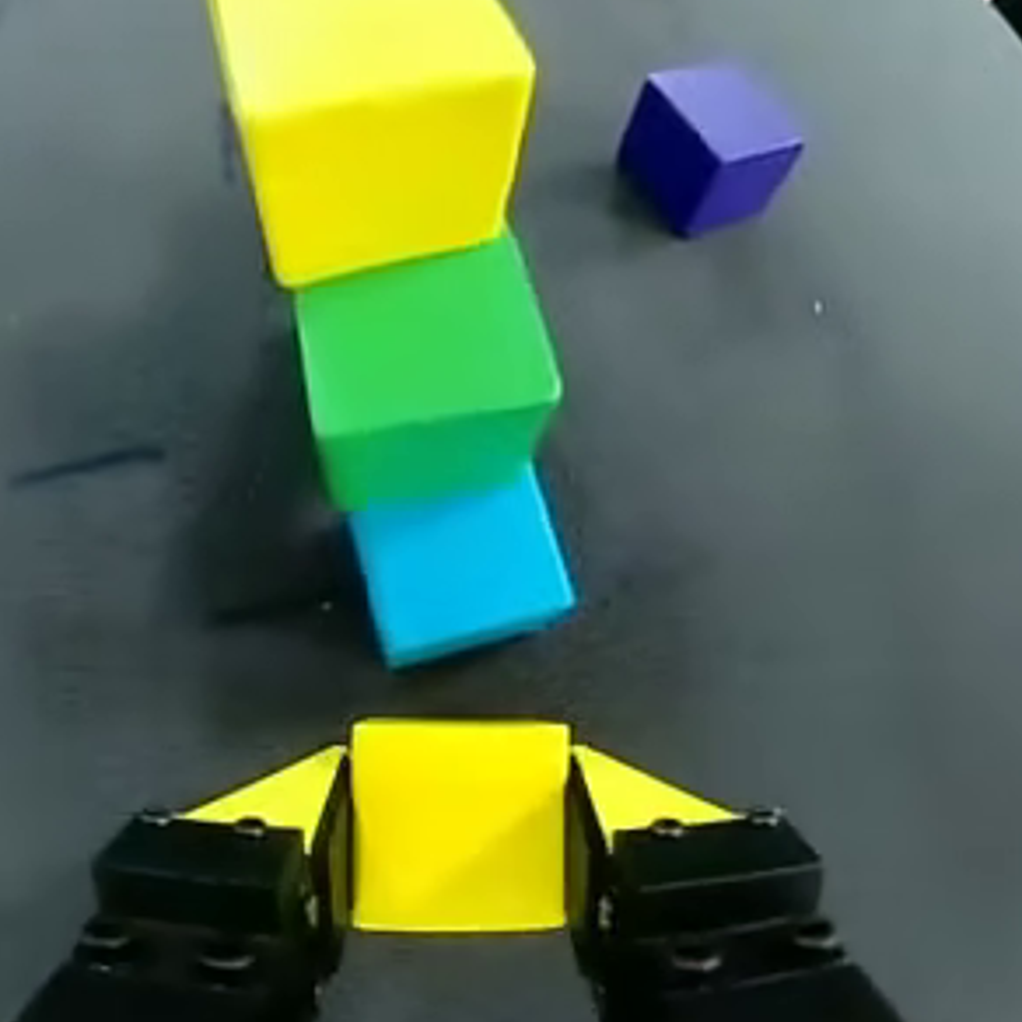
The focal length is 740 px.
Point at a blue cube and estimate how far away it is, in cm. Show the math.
Pixel: (460, 568)
Opposite edges: (370, 591), (559, 541)
Span in the image = sqrt((559 - 370)^2 + (591 - 541)^2) = 196 px
Real span: about 3.0 cm
Distance from the camera = focal length * real span / span in the image = 740 * 3.0 / 196 = 11.3 cm
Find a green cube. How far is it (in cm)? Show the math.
Pixel: (428, 355)
Opposite edges: (314, 409), (550, 345)
Span in the image = sqrt((550 - 314)^2 + (409 - 345)^2) = 245 px
Real span: about 3.0 cm
Distance from the camera = focal length * real span / span in the image = 740 * 3.0 / 245 = 9.1 cm
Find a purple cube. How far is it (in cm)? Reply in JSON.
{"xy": [715, 145], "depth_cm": 14.6}
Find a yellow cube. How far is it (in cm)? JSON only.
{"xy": [460, 803], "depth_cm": 9.8}
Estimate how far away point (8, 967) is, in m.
0.105
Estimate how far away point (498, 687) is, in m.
0.135
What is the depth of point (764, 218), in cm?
17.8
